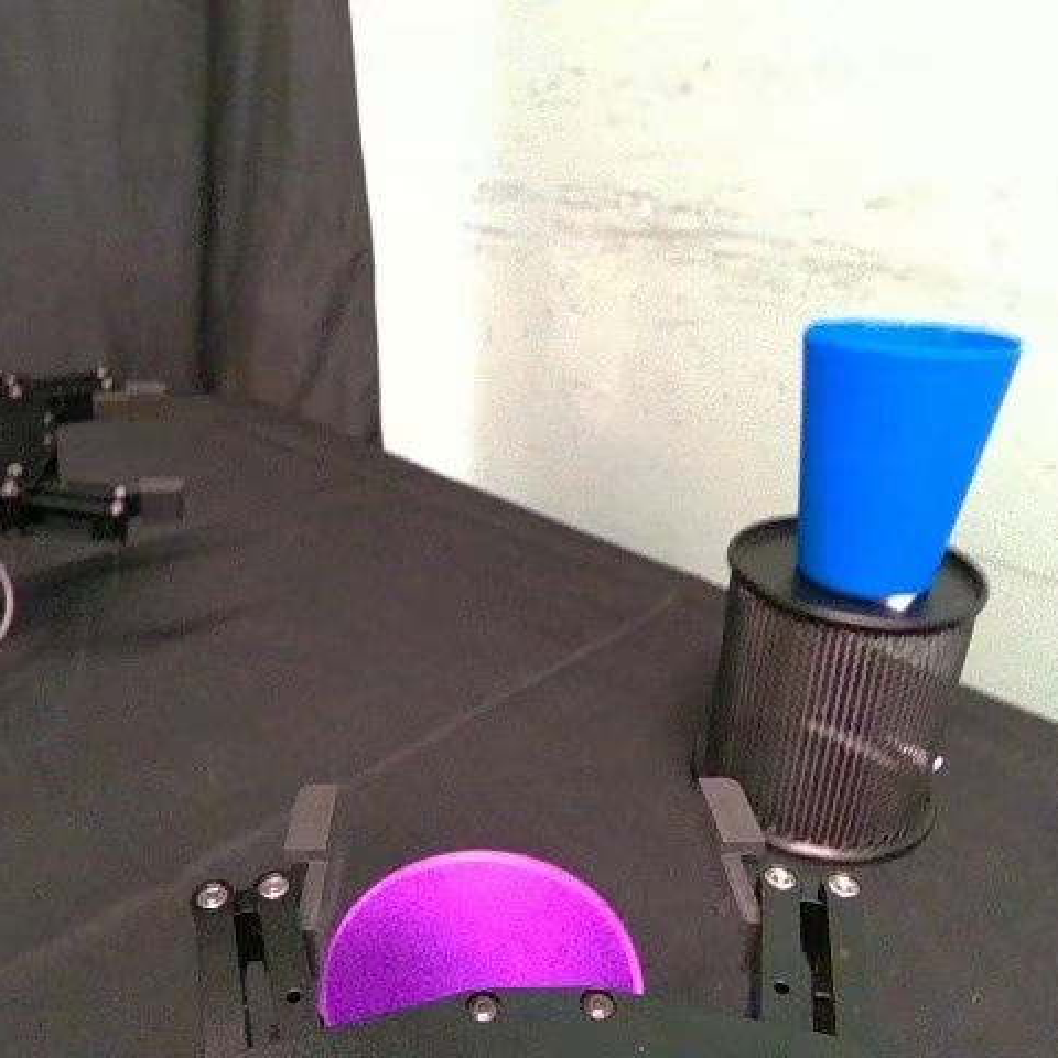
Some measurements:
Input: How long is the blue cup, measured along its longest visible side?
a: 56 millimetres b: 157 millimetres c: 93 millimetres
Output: c
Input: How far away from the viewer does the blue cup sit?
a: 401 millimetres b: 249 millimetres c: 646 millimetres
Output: b
